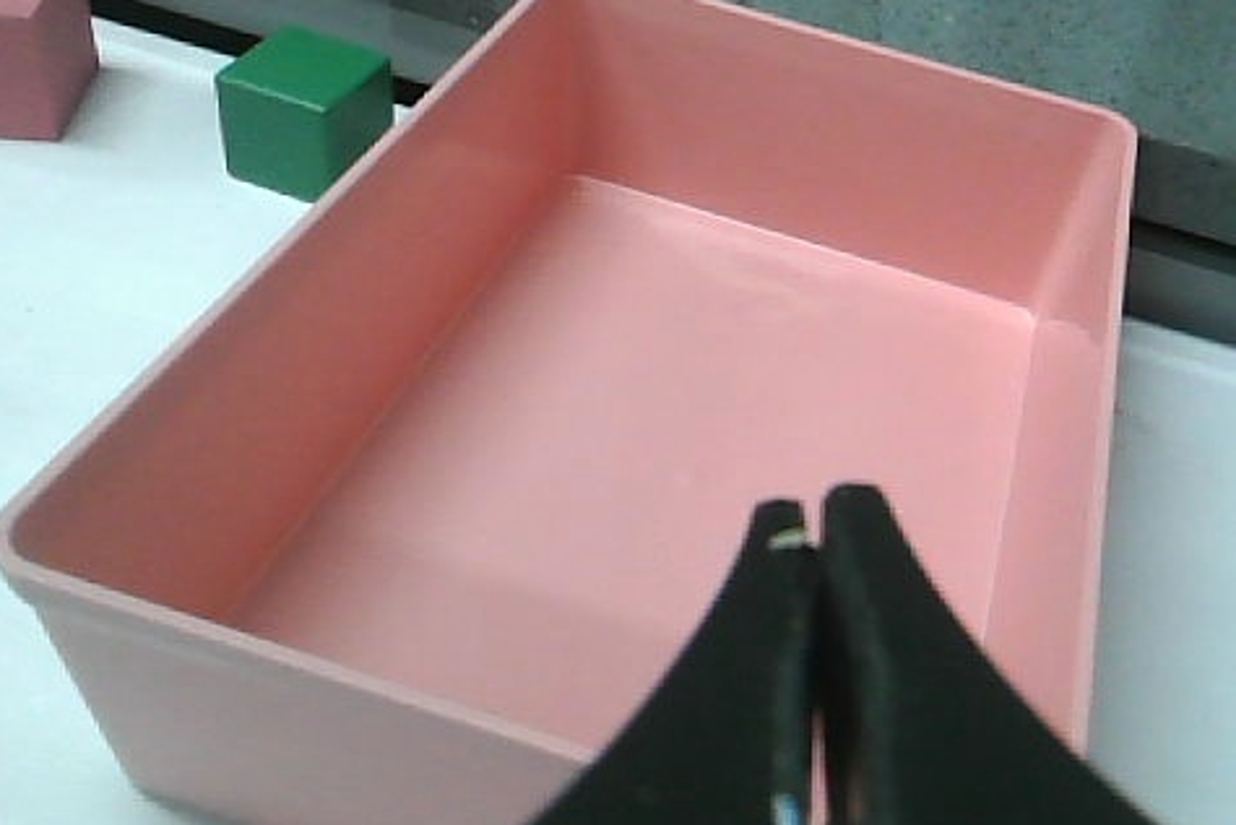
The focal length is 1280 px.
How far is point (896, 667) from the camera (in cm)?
8.3
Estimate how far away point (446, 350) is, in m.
0.469
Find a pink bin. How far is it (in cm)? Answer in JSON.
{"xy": [690, 258], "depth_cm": 53.5}
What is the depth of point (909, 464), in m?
0.470
